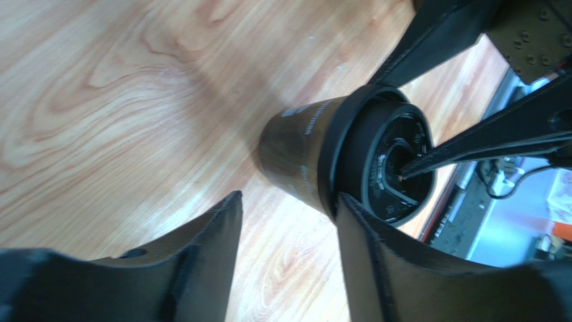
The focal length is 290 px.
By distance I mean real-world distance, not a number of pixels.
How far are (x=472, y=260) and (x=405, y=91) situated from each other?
0.354 m

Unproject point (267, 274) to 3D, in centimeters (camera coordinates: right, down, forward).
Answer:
(-2.0, 9.6, 25.0)

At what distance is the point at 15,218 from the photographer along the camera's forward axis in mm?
149

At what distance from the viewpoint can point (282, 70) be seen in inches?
9.11

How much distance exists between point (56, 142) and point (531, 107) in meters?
0.223

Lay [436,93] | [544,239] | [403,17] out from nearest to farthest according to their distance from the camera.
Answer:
[403,17] < [436,93] < [544,239]

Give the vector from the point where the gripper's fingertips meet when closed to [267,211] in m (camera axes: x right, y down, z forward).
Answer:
(-0.018, 0.020, 0.092)

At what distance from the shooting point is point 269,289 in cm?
25.4

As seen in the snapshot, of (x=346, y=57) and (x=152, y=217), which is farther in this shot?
(x=346, y=57)

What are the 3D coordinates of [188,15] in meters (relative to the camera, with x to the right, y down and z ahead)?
(-0.065, -0.095, 0.185)

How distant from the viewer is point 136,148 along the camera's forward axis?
0.177 m

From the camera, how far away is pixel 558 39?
0.123 metres

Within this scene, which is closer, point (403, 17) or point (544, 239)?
point (403, 17)

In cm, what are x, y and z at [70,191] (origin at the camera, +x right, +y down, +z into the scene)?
(-12.3, 1.5, 16.1)

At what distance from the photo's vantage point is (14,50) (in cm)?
14.1

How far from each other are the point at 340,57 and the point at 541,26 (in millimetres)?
158

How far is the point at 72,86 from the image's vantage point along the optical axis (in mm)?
155

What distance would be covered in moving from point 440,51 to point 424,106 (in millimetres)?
219

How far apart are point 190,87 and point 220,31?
4.5 cm

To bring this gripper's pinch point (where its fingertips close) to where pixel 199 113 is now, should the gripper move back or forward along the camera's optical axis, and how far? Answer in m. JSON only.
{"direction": "forward", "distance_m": 0.048}

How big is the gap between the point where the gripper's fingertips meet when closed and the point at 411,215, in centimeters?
7.3

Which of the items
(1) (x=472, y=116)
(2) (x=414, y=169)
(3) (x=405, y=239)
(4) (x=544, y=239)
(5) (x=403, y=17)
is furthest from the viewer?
(4) (x=544, y=239)

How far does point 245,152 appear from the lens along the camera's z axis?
22.2cm

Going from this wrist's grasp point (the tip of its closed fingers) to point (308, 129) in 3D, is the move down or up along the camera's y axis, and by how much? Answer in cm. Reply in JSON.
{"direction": "up", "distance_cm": 3.8}

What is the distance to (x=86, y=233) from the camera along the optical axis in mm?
168

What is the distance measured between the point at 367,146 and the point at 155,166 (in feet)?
0.433

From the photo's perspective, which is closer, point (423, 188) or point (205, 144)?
point (423, 188)
